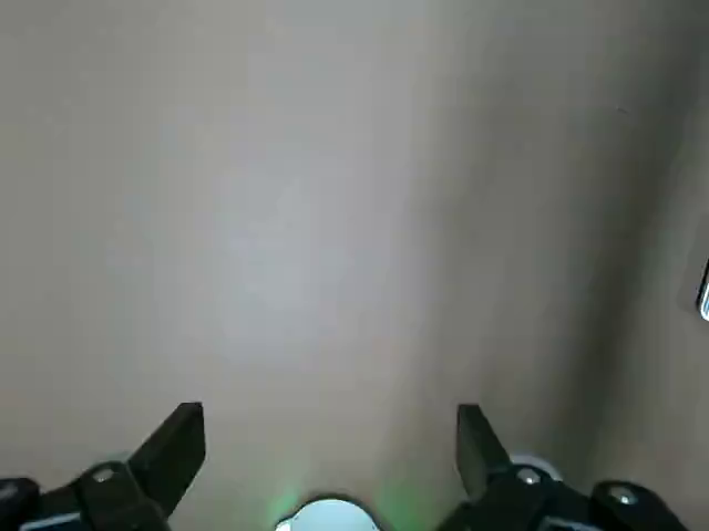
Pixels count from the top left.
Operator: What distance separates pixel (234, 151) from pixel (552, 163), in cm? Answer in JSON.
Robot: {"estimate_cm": 42.1}
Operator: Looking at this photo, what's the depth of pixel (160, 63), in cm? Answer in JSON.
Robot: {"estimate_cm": 55.0}
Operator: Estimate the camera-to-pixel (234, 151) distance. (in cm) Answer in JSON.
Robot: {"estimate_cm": 57.3}
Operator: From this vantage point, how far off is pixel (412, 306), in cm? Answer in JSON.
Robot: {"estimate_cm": 61.5}
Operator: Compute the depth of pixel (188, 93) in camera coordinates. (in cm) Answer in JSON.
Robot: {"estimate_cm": 55.7}
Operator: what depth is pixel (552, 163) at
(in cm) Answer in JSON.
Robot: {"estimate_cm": 56.2}
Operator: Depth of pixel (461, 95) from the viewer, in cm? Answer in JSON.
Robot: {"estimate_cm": 54.6}
